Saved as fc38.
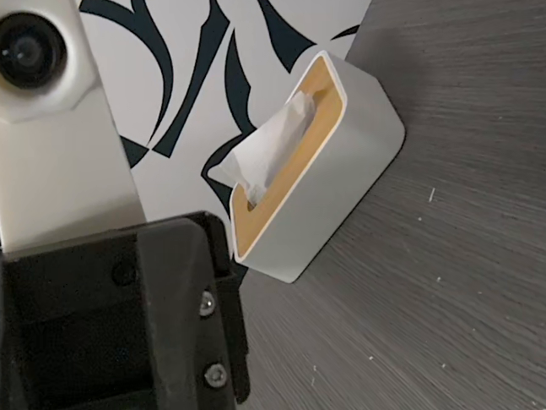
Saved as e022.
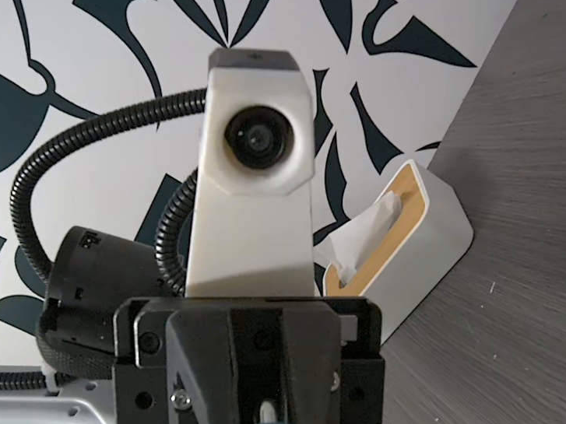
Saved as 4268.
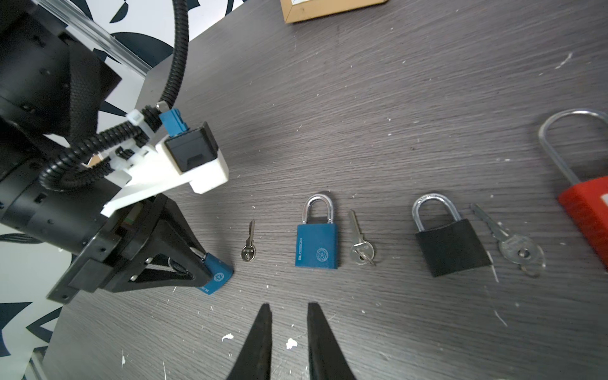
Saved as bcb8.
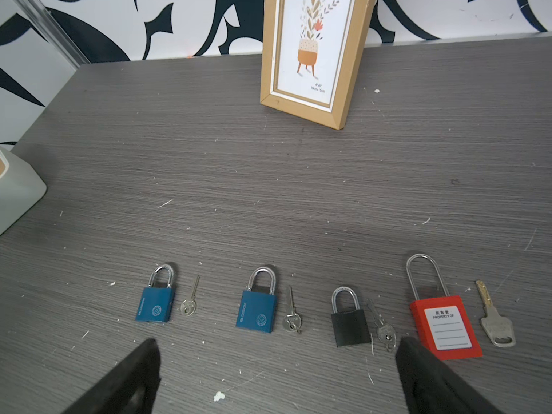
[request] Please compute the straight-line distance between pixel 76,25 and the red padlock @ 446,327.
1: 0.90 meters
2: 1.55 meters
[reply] 1
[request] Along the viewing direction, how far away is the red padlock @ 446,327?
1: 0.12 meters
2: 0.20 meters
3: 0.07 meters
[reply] 2
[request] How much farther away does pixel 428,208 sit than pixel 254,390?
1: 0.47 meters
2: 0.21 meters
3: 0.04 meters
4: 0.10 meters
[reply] 3
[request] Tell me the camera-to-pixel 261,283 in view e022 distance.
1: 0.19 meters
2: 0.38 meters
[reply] 1
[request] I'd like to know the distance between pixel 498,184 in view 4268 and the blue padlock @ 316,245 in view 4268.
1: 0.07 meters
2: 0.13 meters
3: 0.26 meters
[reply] 2
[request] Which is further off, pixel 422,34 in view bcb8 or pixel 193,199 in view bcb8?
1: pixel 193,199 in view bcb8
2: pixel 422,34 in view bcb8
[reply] 2
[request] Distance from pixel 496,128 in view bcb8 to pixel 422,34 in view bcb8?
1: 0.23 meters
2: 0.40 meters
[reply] 1
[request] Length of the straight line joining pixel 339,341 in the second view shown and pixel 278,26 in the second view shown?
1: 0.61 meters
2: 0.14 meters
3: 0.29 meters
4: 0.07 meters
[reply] 1
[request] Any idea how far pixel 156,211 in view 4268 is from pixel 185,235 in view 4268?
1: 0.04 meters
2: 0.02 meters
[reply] 1
